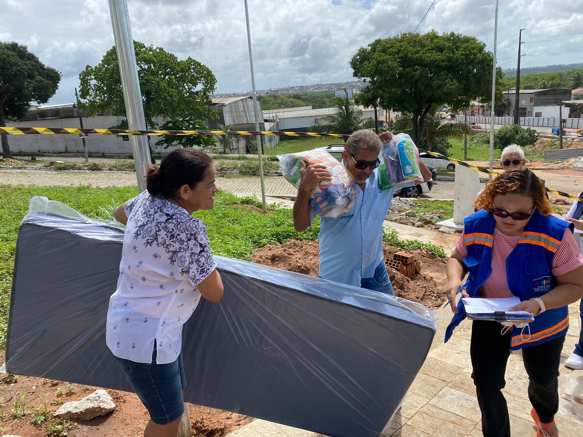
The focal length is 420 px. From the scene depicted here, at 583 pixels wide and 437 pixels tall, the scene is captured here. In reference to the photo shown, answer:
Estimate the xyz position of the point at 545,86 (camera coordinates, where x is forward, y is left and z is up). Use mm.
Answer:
(70750, -42305, 22018)

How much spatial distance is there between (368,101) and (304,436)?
20952 millimetres

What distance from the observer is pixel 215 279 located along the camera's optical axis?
5.15 feet

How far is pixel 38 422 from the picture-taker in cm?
246

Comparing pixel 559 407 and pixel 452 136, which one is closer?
pixel 559 407

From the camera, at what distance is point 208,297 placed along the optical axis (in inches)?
62.5

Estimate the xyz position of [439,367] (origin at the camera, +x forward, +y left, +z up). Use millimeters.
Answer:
(2955, -1034, -1036)

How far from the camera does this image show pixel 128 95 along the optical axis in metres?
2.15

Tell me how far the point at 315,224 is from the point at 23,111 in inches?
1076

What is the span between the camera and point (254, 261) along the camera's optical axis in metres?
5.09

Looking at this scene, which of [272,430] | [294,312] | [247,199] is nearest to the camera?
[294,312]

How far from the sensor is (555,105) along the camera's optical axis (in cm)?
4772

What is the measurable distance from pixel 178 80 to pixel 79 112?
10.7 m

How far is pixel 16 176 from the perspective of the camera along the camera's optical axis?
1570cm

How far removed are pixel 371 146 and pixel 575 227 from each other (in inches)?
61.4

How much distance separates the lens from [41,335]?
212 centimetres

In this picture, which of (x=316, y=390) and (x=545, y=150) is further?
(x=545, y=150)

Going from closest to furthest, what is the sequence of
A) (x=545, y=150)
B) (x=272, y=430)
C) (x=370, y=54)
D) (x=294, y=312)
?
(x=294, y=312) < (x=272, y=430) < (x=370, y=54) < (x=545, y=150)

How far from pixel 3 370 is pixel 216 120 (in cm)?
2625

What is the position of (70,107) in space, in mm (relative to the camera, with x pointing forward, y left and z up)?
(32406, 16873, 8499)

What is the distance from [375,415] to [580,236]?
7.49 feet

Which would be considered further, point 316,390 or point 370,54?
point 370,54

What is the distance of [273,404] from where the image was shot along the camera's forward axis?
2107 millimetres
